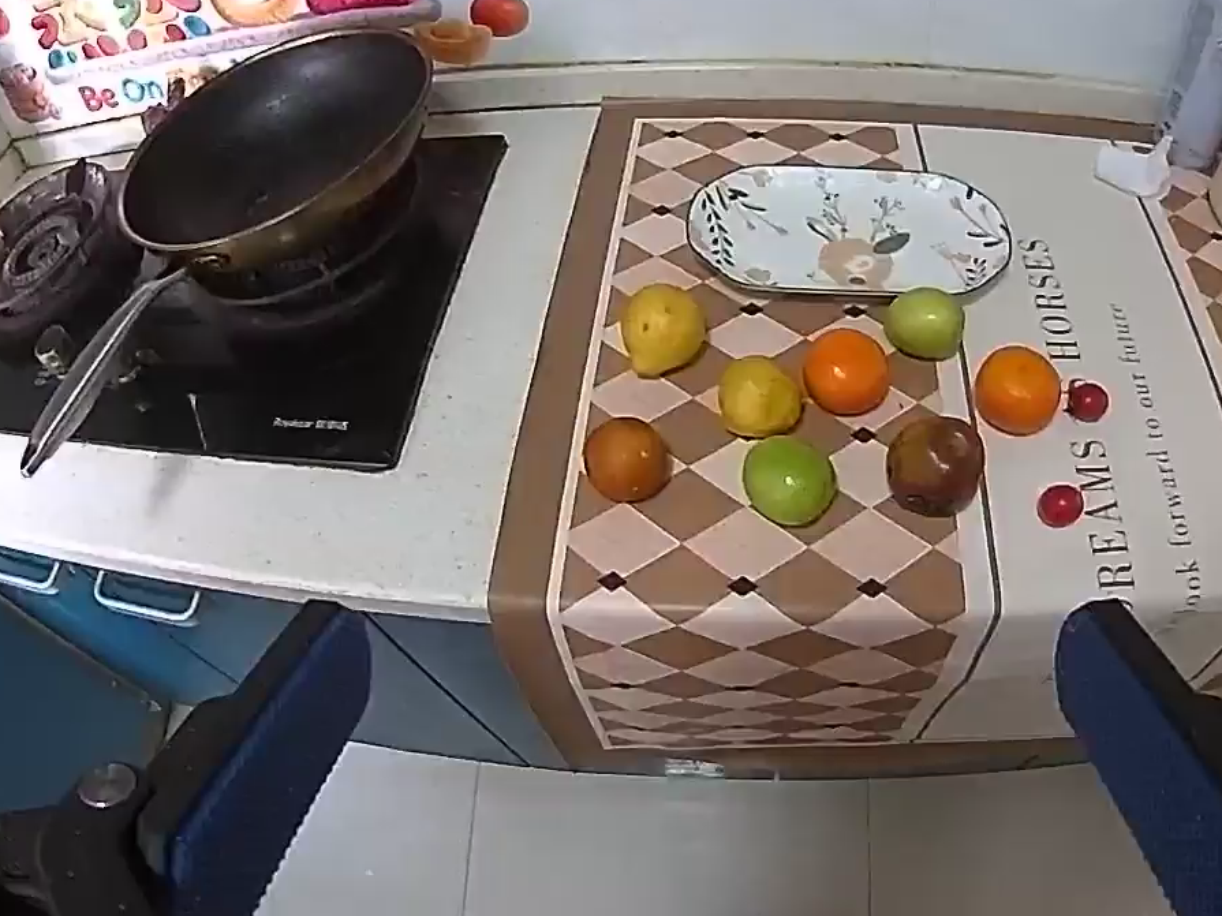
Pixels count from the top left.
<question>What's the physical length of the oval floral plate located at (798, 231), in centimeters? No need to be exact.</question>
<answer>28 cm</answer>
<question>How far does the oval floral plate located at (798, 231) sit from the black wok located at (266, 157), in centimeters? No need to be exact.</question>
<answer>51 cm</answer>
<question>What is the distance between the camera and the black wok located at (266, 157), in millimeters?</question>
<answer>714 mm</answer>
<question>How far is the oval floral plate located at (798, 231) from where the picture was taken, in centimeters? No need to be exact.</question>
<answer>71 cm</answer>
